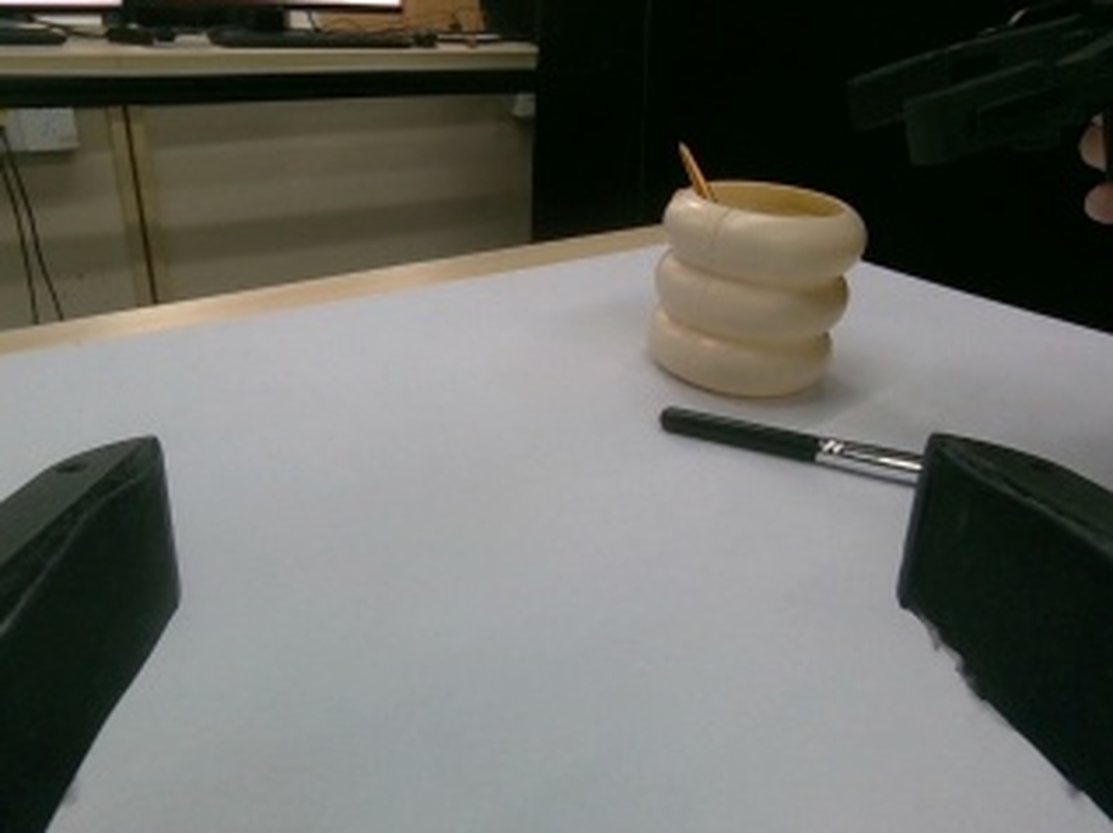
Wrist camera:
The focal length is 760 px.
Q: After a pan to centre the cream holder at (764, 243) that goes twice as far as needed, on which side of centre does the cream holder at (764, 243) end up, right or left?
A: left
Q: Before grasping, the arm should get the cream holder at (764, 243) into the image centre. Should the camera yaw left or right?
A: right
